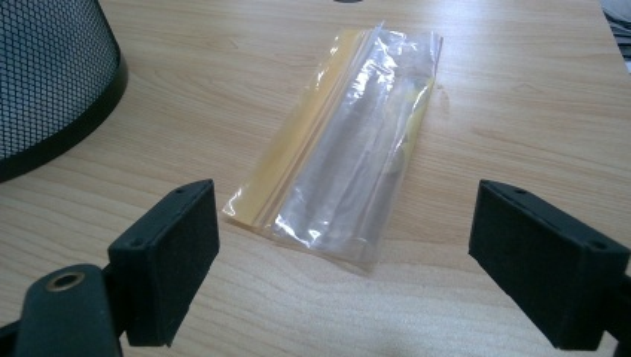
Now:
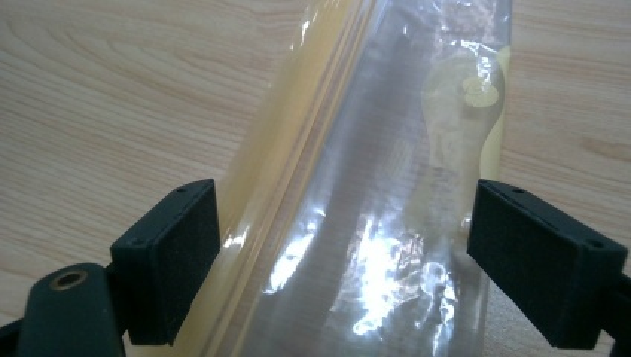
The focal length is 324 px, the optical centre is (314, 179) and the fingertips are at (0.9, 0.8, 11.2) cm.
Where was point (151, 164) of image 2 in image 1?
[233, 136]
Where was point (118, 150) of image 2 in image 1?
[215, 130]
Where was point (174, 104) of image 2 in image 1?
[245, 109]
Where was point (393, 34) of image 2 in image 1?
[368, 76]
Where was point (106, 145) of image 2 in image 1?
[209, 127]
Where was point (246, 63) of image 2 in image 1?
[285, 90]
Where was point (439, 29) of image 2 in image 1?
[394, 73]
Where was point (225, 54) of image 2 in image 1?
[273, 86]
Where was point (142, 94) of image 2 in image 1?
[228, 104]
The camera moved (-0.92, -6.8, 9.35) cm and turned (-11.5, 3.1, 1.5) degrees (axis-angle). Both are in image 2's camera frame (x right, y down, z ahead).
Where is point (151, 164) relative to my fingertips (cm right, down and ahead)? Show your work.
Same point in image 1: (233, 136)
Lens distortion: small
Corrected for the turn = (233, 136) rotated by (11.5, -3.1, -1.5) degrees = (208, 68)
Parallax in y = 68 - 164 = -96 px
Pixels from centre = 68 - 179 = -111 px
Depth = (focal length * move down - pixels from centre * move ahead) / parallax = (324 * (-6.8) - (-111) * 9.35) / (-96) = (-2203.2 - (-1037.85)) / (-96) = -1165.35 / (-96) = 12.1 cm
Right of the camera = (x - centre x) * depth / focal length = (151 - 314) * 12.1 / 324 = -6.1 cm
Down from the camera = (y - centre y) * depth / focal length = (164 - 179) * 12.1 / 324 = -0.6 cm
From the fingertips = (right, down, depth) - fingertips = (-6.1, -0.6, 12.1) - (0.9, 0.8, 11.2) = (-7.0, -1.4, 0.9) cm
If I closed now, would that point be between the fingertips? no
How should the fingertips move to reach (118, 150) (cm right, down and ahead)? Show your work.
Same point in image 1: (215, 130)
Lens distortion: small
Corrected for the turn = (215, 130) rotated by (11.5, -3.1, -1.5) degrees = (187, 62)
Parallax in y = 62 - 150 = -88 px
Pixels from centre = 62 - 179 = -117 px
Depth = (focal length * move down - pixels from centre * move ahead) / parallax = (324 * (-6.8) - (-117) * 9.35) / (-88) = (-2203.2 - (-1093.95)) / (-88) = -1109.25 / (-88) = 12.6 cm
Right of the camera = (x - centre x) * depth / focal length = (118 - 314) * 12.6 / 324 = -7.6 cm
Down from the camera = (y - centre y) * depth / focal length = (150 - 179) * 12.6 / 324 = -1.1 cm
From the fingertips = (right, down, depth) - fingertips = (-7.6, -1.1, 12.6) - (0.9, 0.8, 11.2) = (-8.5, -1.9, 1.4) cm
If I closed now, would that point be between the fingertips? no
